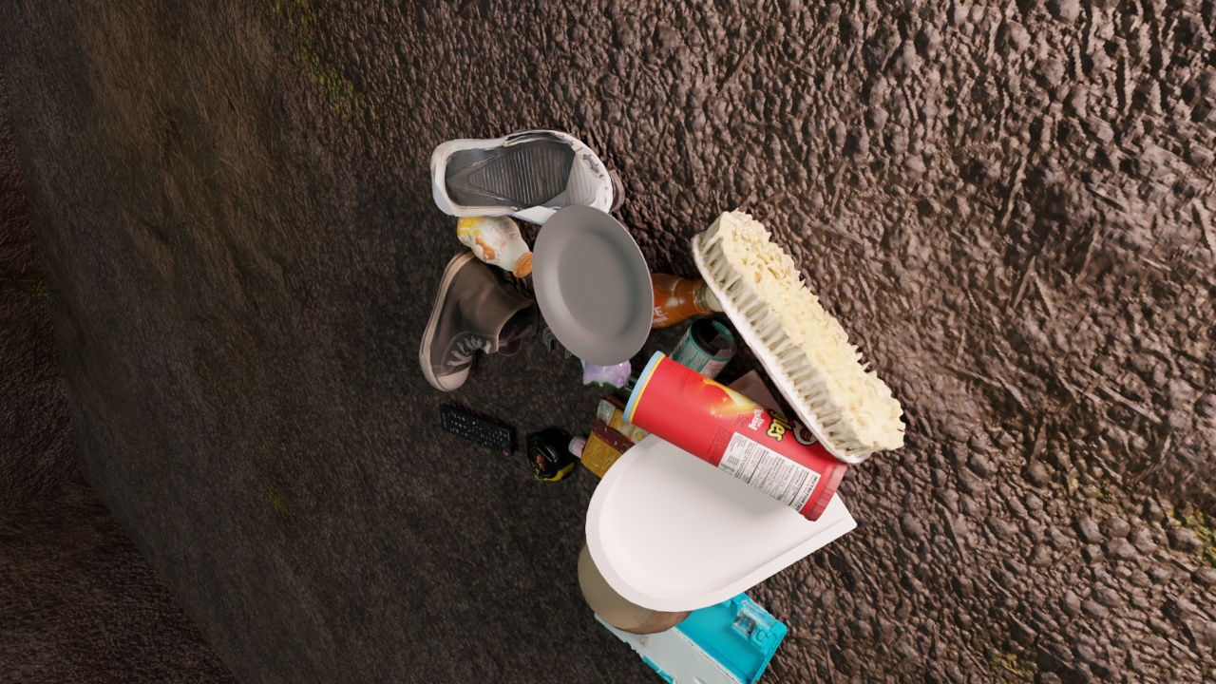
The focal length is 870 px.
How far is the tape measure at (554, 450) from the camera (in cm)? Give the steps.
Edge pixels: (552, 426), (552, 481)
Actual size across the line of sight ≈ 7.4 cm
Size in the image = 481 − 426 = 55 px
Depth = focal length × actual size ÷ size in the image = 870 × 7.4 ÷ 55 = 117.1 cm
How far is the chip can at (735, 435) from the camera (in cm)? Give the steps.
Edge pixels: (637, 380), (837, 489)
Actual size across the line of sight ≈ 22.7 cm
Size in the image = √((837 − 637)² + (489 − 380)²) = 228 px
Depth = focal length × actual size ÷ size in the image = 870 × 22.7 ÷ 228 = 86.6 cm
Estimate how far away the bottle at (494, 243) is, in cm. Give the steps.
Edge pixels: (457, 221), (532, 256)
Actual size across the line of sight ≈ 10.2 cm
Size in the image = √((532 − 457)² + (256 − 221)²) = 83 px
Depth = focal length × actual size ÷ size in the image = 870 × 10.2 ÷ 83 = 106.9 cm
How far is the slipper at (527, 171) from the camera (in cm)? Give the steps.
Edge pixels: (433, 199), (616, 178)
Actual size across the line of sight ≈ 21.1 cm
Size in the image = √((616 − 433)² + (199 − 178)²) = 184 px
Depth = focal length × actual size ÷ size in the image = 870 × 21.1 ÷ 184 = 99.8 cm
